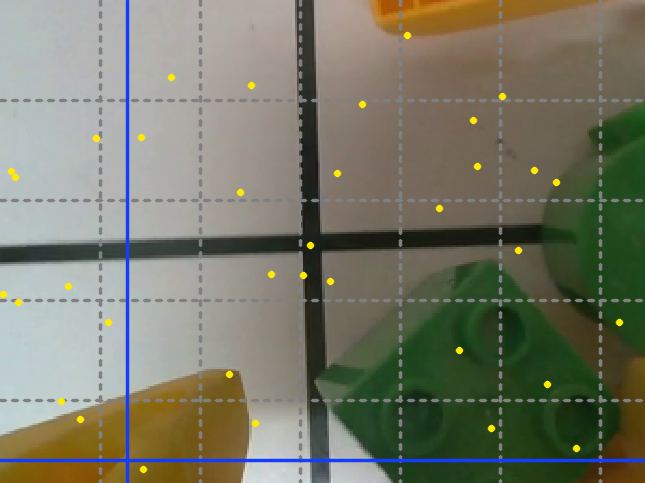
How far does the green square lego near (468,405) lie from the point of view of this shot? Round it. ~9 centimeters.
